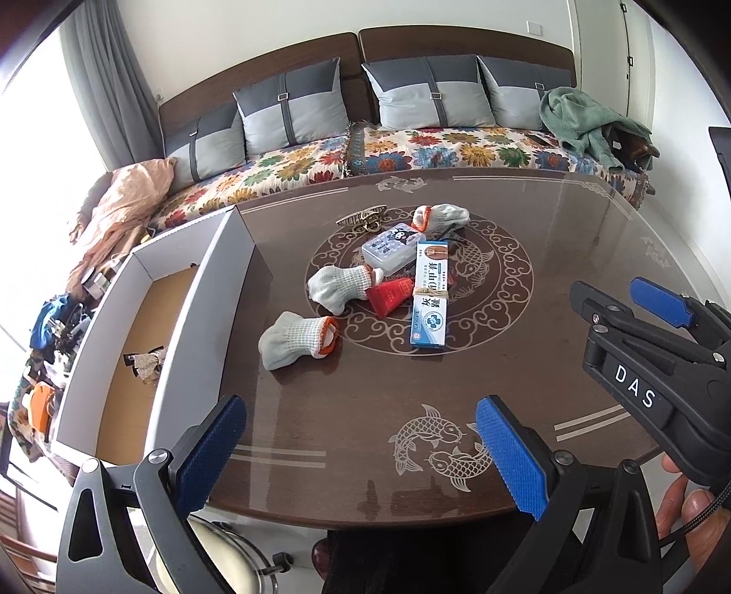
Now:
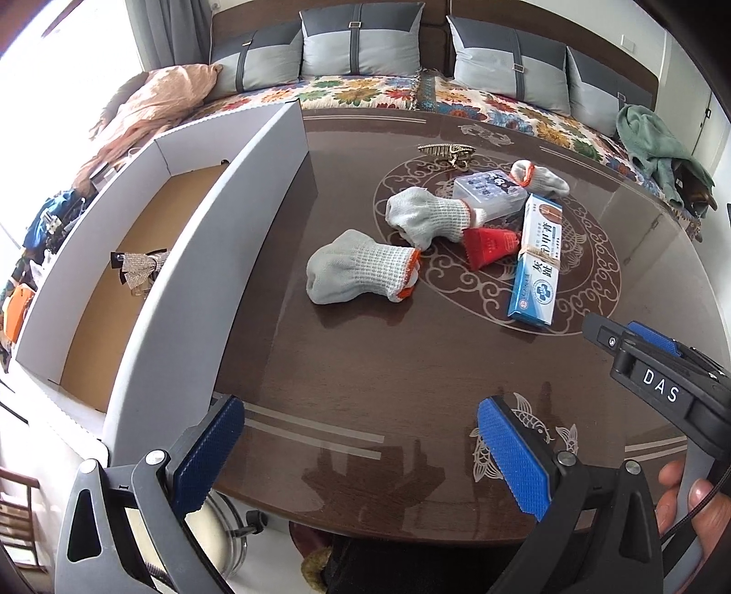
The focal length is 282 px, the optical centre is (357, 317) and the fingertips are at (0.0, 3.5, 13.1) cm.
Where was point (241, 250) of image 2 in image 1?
[215, 339]
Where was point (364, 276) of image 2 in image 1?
[294, 345]
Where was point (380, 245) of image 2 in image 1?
[304, 320]
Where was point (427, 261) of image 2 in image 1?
[345, 321]
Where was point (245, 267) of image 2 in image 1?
[220, 351]
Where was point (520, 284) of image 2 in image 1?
[413, 321]
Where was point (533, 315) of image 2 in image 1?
[426, 342]
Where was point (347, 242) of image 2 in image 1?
[282, 323]
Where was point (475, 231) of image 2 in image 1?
[375, 288]
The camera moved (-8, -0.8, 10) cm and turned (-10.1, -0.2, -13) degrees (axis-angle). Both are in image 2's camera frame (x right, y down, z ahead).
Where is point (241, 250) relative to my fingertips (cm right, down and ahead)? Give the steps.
Match in image 1: (215, 339)
Lens distortion: too large to triangulate
Depth by eye ≈ 26.2 cm
Right of the camera ≈ -11.7 cm
Down from the camera ≈ -6.8 cm
Offset = (right, down, depth) - fingertips = (-11.7, -6.8, 26.2) - (0.0, 3.5, 13.1) = (-11.7, -10.3, 13.1) cm
If I closed now, would that point be between the fingertips? no
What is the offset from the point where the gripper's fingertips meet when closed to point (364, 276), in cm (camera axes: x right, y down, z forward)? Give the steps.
Match in image 1: (294, 345)
Lens distortion: small
With the camera's turn undone = (294, 345) rotated by (10.1, 0.2, 13) degrees = (296, 281)
Shift in x = 296 - 364 = -68 px
Pixels from centre = 296 - 357 = -61 px
Depth = (focal length × move right - pixels from centre × move ahead) / shift = (282 × (-8) - (-61) × 10) / (-68) = (-2256 - (-610)) / (-68) = -1646 / (-68) = 24.2 cm
Right of the camera = (x - centre x) × depth / focal length = (364 - 357) × 24.2 / 282 = 0.6 cm
Down from the camera = (y - centre y) × depth / focal length = (276 - 317) × 24.2 / 282 = -3.5 cm
Offset = (right, down, depth) - fingertips = (0.6, -3.5, 24.2) - (0.0, 3.5, 13.1) = (0.6, -7.0, 11.1) cm
If I closed now, would that point be between the fingertips? no
